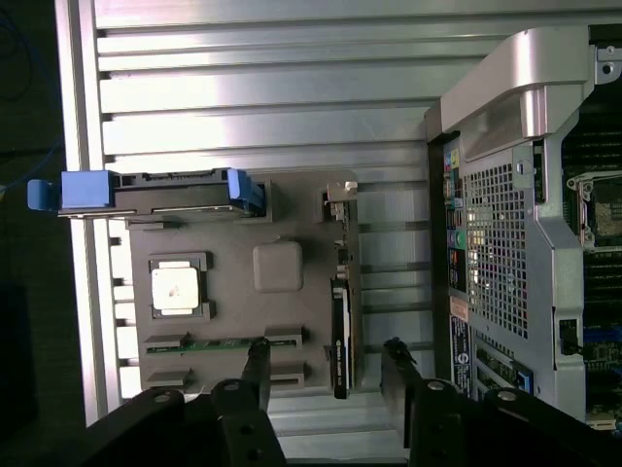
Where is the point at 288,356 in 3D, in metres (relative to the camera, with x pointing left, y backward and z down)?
(0.021, -0.368, 0.114)

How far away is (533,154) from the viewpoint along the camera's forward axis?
21.9 centimetres

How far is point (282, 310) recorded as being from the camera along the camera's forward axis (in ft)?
1.212

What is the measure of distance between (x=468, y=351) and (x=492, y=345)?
0.076m

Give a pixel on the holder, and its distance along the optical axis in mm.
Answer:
[233,292], 368 mm

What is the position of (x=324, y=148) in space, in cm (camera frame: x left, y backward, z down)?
(-1.3, -37.0, -8.6)

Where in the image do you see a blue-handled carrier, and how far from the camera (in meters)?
(155,185), 0.215 meters

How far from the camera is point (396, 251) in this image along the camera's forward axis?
375 millimetres

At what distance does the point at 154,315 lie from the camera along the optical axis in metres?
0.356

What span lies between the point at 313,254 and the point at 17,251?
127.0cm

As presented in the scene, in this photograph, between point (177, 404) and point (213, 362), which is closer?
point (177, 404)

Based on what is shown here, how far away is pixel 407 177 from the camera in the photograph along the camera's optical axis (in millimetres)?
372

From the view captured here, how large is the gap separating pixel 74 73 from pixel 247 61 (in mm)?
168

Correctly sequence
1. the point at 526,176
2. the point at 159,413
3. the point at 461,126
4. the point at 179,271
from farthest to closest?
the point at 179,271 → the point at 461,126 → the point at 526,176 → the point at 159,413

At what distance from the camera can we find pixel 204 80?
368 mm

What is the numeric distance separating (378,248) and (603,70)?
0.217 m

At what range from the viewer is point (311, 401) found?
1.240 feet

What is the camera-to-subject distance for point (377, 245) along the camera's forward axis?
374mm

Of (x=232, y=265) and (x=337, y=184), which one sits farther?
(x=232, y=265)
